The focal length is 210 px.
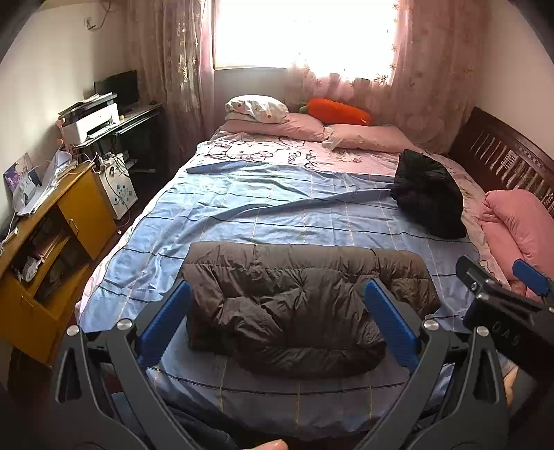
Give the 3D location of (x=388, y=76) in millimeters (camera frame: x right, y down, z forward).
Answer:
(1021, -1349, 1431)

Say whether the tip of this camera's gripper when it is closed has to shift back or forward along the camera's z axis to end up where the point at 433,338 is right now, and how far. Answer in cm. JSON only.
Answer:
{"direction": "back", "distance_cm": 7.3}

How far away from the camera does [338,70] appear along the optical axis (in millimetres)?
1477

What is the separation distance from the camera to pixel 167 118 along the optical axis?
1735 millimetres

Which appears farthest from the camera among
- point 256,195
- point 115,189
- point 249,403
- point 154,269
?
point 115,189

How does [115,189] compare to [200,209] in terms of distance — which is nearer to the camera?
[200,209]

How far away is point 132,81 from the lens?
1.478m

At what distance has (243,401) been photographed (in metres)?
0.319

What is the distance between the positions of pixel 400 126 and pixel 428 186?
4.218ft

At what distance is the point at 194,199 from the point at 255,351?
642 millimetres

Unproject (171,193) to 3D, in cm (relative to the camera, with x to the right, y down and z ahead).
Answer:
(-46.8, -12.7, 84.8)

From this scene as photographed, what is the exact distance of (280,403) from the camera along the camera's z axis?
1.055 ft

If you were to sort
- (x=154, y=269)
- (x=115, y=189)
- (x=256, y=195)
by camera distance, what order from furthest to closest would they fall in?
(x=115, y=189) → (x=256, y=195) → (x=154, y=269)

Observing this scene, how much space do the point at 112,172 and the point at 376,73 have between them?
244.4 cm

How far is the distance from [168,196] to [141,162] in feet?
5.185

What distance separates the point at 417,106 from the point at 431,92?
9.98 inches

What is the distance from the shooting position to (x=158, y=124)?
176.2 cm

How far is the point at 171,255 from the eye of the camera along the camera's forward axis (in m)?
0.607

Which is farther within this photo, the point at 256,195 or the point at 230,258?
the point at 256,195

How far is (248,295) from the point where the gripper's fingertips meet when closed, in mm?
306

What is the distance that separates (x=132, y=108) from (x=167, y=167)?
82.9 centimetres

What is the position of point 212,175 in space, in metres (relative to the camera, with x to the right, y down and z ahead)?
(-0.311, -0.225, 0.966)

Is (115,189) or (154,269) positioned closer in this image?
(154,269)

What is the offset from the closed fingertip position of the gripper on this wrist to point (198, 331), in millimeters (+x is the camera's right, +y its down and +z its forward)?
(-167, 194, 254)

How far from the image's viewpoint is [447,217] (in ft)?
2.391

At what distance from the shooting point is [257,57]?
1499mm

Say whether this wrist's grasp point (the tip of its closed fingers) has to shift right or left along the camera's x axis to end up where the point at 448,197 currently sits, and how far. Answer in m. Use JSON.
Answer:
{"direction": "right", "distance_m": 0.772}
